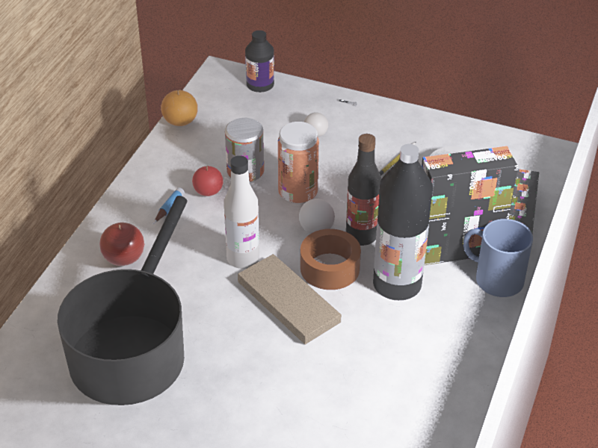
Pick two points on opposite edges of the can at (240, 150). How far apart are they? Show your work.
Physical size ≈ 7.2 cm
Opposite edges: (226, 150), (263, 150)
Size in the image = 263 − 226 = 37 px
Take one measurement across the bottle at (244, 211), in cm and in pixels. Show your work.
Physical size ≈ 6.0 cm
Opposite edges: (224, 212), (258, 211)
Size in the image = √((258 − 224)² + (212 − 211)²) = 34 px
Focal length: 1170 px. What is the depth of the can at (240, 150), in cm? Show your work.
Distance from the camera = focal length × physical size ÷ size in the image = 1170 × 7.2 ÷ 37 = 227.7 cm
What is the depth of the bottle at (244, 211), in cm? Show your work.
Distance from the camera = focal length × physical size ÷ size in the image = 1170 × 6.0 ÷ 34 = 206.5 cm
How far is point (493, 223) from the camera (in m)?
2.06
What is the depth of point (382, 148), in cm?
236.7
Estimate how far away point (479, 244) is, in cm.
211.9
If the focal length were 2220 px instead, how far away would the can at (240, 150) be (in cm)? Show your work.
Distance from the camera = focal length × physical size ÷ size in the image = 2220 × 7.2 ÷ 37 = 432.0 cm
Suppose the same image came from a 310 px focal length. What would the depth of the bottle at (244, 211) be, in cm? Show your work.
Distance from the camera = focal length × physical size ÷ size in the image = 310 × 6.0 ÷ 34 = 54.7 cm
